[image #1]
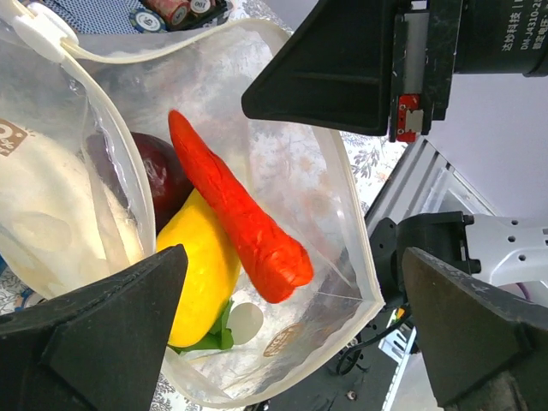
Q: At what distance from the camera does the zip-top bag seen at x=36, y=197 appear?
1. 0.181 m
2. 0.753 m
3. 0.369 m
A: 1
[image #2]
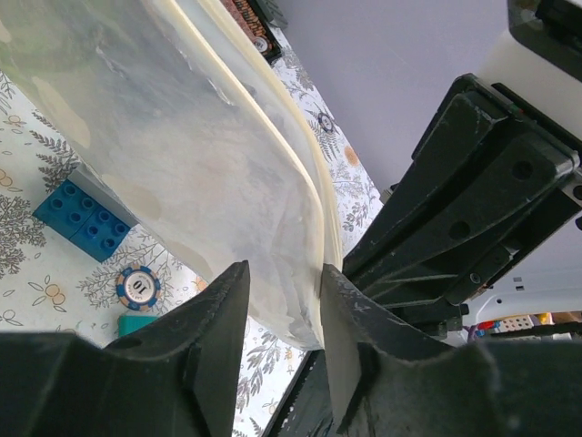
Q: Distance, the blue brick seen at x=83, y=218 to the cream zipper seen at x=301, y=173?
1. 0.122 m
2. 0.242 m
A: 2
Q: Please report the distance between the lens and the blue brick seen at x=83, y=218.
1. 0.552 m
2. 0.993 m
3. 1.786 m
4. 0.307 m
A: 4
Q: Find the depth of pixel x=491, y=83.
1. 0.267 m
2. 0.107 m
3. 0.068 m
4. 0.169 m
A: 4
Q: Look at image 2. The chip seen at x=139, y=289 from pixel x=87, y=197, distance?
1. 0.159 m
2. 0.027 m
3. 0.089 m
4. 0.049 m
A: 3
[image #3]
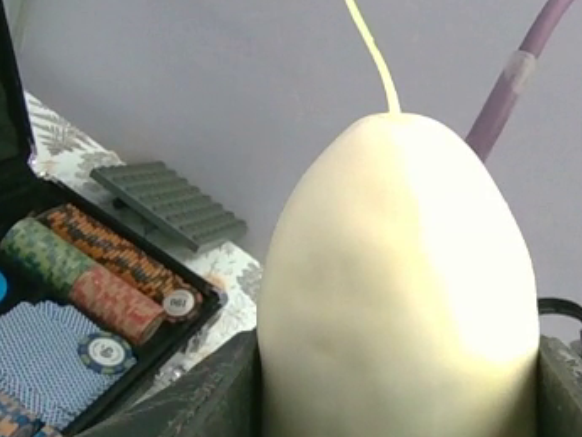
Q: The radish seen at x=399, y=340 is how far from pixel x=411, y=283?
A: 0.009 m.
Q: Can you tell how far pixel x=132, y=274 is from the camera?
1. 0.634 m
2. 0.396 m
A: 1
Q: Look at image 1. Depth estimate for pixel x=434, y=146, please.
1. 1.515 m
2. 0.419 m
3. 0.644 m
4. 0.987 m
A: 3
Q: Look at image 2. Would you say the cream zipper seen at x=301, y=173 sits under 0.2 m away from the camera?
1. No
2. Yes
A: 2
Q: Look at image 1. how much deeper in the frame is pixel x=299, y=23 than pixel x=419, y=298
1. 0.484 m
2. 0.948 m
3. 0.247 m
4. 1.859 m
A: 1
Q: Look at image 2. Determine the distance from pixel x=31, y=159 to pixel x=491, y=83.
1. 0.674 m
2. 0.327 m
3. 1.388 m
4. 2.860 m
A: 2
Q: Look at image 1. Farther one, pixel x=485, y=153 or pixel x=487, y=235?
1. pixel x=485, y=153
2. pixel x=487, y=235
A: 1
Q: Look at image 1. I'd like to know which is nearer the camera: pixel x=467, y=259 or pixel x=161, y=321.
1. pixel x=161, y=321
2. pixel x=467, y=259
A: 1
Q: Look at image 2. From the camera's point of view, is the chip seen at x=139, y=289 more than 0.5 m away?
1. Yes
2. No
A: 2
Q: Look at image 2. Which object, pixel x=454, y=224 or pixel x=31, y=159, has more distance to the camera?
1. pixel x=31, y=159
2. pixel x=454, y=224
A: 1
